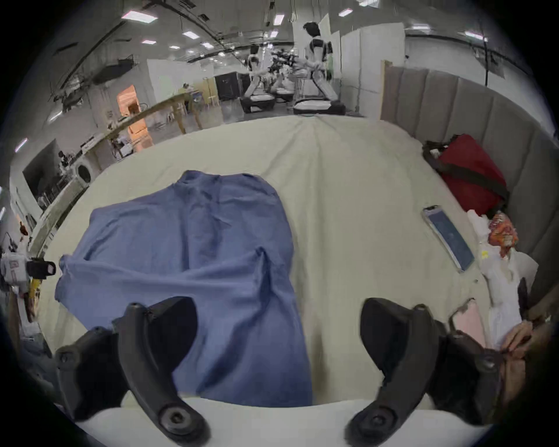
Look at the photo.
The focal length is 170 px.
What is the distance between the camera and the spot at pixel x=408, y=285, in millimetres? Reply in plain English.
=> The distance between the lens and the spot at pixel x=408, y=285 is 216 millimetres.
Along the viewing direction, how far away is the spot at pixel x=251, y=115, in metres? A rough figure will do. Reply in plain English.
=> Seen from the camera, the spot at pixel x=251, y=115 lies at a depth of 3.03 metres.
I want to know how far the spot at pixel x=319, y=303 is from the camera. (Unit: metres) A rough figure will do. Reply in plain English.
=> The spot at pixel x=319, y=303 has a depth from the camera of 0.22 metres.
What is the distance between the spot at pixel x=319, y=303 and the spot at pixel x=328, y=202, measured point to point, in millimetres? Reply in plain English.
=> The spot at pixel x=319, y=303 and the spot at pixel x=328, y=202 sit about 222 millimetres from each other.
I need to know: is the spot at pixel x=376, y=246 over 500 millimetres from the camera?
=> no
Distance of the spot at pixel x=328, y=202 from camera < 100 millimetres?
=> no
